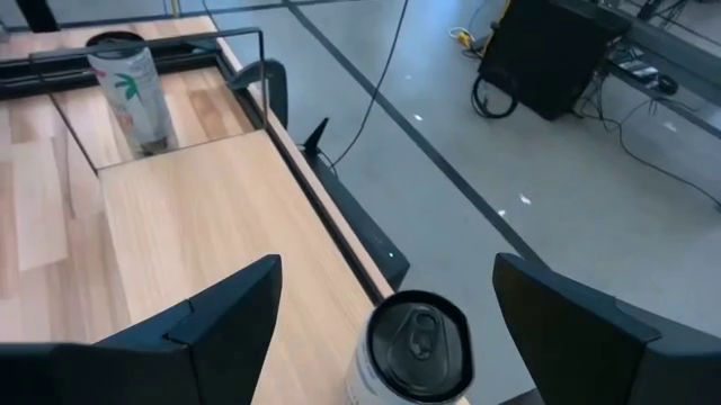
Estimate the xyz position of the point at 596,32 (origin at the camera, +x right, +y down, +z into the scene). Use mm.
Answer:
(1195, -862, 1799)

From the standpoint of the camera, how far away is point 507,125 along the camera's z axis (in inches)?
83.68

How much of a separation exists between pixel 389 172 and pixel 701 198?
5.625 ft

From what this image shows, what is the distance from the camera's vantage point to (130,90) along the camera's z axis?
0.38 meters

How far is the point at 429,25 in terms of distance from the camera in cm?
286.1

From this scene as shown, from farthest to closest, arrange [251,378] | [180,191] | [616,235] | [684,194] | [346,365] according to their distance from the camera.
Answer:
1. [684,194]
2. [616,235]
3. [180,191]
4. [346,365]
5. [251,378]

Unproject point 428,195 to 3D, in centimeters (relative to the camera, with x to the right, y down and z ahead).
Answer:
(33.0, -4.3, 168.5)

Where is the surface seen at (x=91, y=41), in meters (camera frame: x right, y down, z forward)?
(-0.270, -0.166, 0.367)

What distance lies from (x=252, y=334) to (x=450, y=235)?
1.53 metres

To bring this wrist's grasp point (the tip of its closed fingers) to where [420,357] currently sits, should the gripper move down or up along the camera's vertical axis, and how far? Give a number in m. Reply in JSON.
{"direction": "down", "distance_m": 0.051}

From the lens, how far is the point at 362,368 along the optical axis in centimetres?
17.4

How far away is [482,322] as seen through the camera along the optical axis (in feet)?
4.32

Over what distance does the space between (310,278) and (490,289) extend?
1221 millimetres

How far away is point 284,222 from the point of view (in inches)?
15.43

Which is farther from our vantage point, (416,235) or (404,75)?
(404,75)

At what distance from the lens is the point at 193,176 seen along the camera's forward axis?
1.364 ft

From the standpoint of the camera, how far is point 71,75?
54.5cm

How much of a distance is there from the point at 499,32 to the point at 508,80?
0.946 ft

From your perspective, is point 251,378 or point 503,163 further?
point 503,163

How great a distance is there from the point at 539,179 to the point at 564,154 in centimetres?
31.5

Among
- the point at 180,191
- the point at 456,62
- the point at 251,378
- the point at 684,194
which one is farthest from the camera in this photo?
the point at 456,62

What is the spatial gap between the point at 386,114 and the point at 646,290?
1457 millimetres

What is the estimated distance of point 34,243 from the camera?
1.269 ft

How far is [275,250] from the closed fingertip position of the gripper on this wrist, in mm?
277

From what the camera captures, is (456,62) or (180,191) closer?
(180,191)

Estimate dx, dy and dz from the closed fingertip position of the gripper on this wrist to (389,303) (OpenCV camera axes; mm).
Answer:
(5, 30, 69)

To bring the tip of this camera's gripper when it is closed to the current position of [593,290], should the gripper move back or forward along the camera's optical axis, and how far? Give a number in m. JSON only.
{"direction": "back", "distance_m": 0.030}
